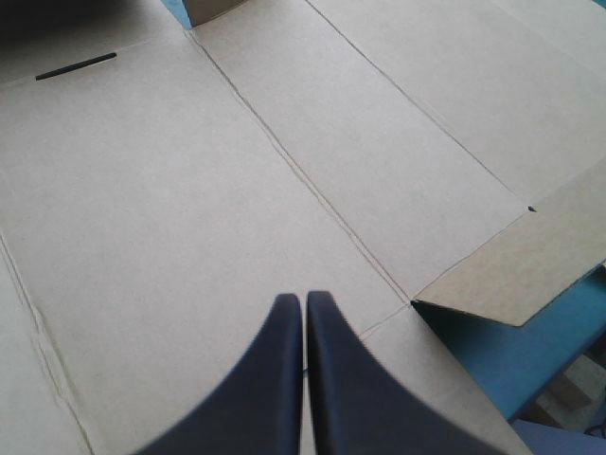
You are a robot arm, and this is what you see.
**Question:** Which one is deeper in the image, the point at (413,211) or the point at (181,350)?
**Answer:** point at (413,211)

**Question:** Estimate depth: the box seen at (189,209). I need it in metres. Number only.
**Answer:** 0.320

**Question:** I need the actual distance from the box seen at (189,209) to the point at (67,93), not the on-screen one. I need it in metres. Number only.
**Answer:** 0.147

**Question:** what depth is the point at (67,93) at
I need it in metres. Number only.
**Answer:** 0.368

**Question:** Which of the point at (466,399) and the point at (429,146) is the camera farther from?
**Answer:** point at (429,146)

